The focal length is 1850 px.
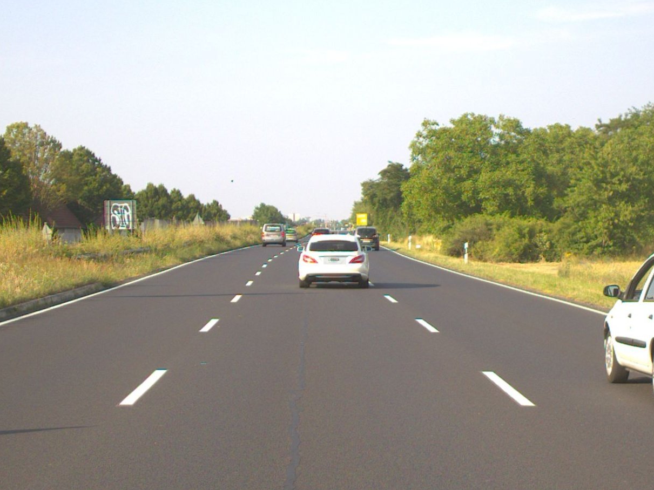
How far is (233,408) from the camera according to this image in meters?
16.1

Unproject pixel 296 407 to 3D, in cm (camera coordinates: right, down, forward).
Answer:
(-26, 140, 1606)

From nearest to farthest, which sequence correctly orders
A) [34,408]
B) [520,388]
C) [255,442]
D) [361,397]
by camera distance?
[255,442] < [34,408] < [361,397] < [520,388]

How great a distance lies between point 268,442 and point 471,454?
1.61 meters

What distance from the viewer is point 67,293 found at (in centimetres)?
3950

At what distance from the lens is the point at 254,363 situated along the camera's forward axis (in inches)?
843

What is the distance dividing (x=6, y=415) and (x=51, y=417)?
417mm

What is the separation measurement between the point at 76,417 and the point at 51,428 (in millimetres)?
769

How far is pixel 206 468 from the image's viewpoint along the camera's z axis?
12.1 metres

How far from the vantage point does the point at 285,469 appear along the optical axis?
12.1 metres

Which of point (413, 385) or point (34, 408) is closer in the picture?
point (34, 408)

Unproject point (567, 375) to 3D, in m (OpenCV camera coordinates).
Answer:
(2.58, 1.39, 19.81)

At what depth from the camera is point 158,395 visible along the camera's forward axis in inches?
679

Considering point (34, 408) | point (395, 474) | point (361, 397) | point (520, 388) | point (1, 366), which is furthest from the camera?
point (1, 366)

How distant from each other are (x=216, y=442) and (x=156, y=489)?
2.53 meters

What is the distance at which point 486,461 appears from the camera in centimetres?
1246

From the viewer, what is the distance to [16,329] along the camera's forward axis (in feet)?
93.5

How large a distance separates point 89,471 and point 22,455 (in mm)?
820

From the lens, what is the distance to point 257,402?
16.7 m

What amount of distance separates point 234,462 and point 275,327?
16824mm

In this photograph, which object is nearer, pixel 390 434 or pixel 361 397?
pixel 390 434

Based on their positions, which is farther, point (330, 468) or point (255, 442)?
point (255, 442)

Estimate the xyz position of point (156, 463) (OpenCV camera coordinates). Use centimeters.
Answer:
(-113, 145, 1234)
